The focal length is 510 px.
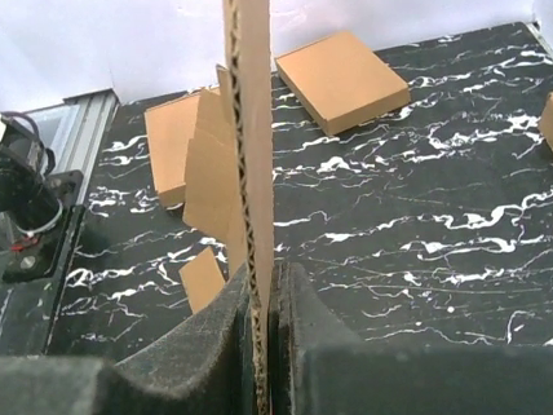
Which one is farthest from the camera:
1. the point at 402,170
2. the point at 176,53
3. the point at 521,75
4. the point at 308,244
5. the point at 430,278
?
the point at 176,53

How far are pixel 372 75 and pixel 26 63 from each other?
59.1cm

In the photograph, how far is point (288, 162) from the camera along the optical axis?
70.4cm

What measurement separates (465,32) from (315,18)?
0.248 meters

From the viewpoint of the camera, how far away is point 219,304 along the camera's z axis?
0.345 ft

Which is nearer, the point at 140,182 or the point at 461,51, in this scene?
the point at 140,182

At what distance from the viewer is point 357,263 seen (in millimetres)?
565

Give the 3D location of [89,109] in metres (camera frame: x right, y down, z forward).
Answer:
(-0.331, -0.174, 0.918)

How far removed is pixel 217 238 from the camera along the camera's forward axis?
0.629m

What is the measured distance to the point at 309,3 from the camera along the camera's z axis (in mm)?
820

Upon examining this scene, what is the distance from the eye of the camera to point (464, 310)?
0.497 meters

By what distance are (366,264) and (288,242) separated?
99 mm

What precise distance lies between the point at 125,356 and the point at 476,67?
63.0 cm

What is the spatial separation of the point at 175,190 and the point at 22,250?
222 mm

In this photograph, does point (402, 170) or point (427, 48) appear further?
point (427, 48)

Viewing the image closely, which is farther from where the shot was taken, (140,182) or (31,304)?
(140,182)

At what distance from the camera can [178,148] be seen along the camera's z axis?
2.390 feet

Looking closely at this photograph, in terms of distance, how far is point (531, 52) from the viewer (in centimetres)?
75.5

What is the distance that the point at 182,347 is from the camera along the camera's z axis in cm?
8.1

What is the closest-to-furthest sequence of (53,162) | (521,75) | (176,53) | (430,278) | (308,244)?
(430,278), (308,244), (521,75), (53,162), (176,53)

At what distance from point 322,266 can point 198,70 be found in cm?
49.0

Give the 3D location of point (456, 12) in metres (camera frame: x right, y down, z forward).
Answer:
(0.301, -0.325, 0.837)

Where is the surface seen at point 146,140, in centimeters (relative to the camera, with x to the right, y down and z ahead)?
(-20.5, -10.6, 81.3)
